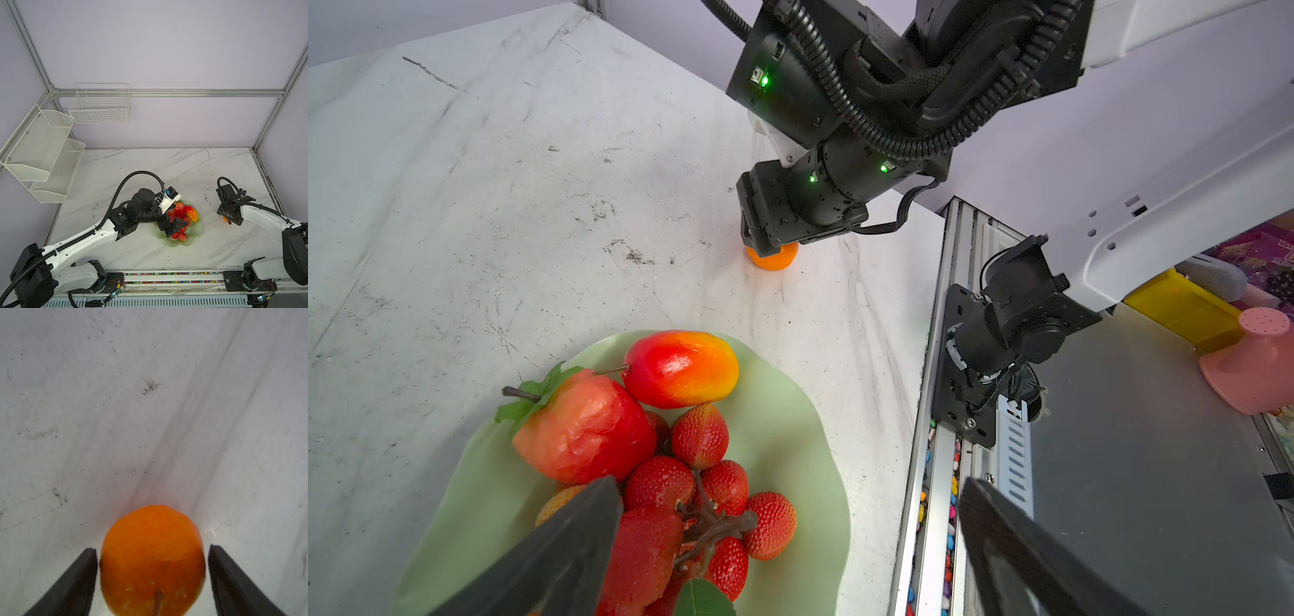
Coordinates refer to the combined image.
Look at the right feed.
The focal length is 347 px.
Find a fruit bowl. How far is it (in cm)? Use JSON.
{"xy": [788, 406], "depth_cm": 26.2}
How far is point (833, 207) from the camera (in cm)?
25.9
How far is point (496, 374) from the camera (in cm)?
26.2
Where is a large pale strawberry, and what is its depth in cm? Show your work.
Position in the image: (586, 427)
Opposite edges: (539, 383), (622, 479)
Span in pixels = sqrt((622 - 539)^2 + (479 - 383)^2) = 127 px
Physical span: about 7.1 cm
Depth = focal length * physical span / span in pixels = 347 * 7.1 / 127 = 19.4 cm
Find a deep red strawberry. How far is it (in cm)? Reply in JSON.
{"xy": [638, 555], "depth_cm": 15.9}
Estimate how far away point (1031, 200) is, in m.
0.57
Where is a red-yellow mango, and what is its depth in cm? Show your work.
Position in the image: (682, 368)
Opposite edges: (621, 374), (738, 364)
Span in pixels = sqrt((738 - 621)^2 + (374 - 364)^2) = 117 px
Physical span: about 7.3 cm
Depth = focal length * physical span / span in pixels = 347 * 7.3 / 117 = 21.7 cm
